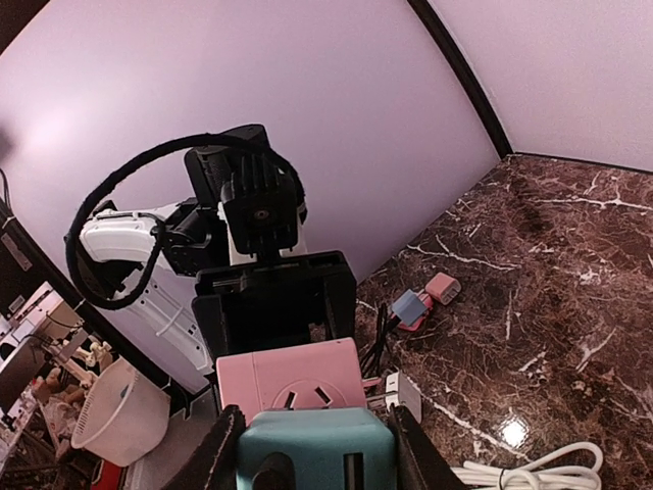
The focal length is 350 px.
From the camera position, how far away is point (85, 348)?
106.9cm

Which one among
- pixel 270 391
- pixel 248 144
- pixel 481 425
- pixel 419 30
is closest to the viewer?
pixel 270 391

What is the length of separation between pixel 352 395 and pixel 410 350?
0.40 meters

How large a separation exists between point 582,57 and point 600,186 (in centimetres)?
22.1

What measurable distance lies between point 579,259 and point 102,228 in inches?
25.29

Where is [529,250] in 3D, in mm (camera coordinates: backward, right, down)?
(-484, 335, 7)

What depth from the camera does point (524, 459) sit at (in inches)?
10.42

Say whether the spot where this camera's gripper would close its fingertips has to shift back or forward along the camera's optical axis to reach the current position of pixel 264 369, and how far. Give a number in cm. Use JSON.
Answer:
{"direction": "forward", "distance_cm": 4.2}

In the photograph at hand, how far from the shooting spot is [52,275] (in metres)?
0.62

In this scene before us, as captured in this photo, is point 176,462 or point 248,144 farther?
point 176,462

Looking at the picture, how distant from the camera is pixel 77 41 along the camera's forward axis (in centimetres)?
51.4

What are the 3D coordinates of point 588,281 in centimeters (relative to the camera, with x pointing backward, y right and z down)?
(-36.5, 35.9, 4.7)

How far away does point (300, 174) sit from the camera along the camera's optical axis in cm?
70.3

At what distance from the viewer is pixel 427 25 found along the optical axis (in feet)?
2.17

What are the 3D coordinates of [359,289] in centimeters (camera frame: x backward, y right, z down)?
(-72.6, 8.9, 9.1)

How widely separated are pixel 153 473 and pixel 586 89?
116.1 cm

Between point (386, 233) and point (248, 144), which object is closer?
point (248, 144)

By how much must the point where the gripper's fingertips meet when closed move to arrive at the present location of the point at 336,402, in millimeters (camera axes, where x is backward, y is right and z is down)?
(-40, 7, 12)

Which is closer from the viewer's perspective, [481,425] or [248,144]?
[248,144]

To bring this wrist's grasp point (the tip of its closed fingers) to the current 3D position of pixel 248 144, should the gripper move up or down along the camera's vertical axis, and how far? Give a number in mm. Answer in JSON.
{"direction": "up", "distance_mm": 104}

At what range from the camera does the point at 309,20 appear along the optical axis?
0.62 meters

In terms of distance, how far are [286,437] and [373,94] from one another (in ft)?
2.38

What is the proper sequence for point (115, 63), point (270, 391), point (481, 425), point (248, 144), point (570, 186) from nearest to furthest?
1. point (270, 391)
2. point (248, 144)
3. point (481, 425)
4. point (570, 186)
5. point (115, 63)

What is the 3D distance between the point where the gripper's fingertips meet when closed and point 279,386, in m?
0.04

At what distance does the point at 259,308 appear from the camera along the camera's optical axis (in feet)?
0.72

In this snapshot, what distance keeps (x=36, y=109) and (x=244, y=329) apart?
70.8cm

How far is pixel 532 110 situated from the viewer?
611mm
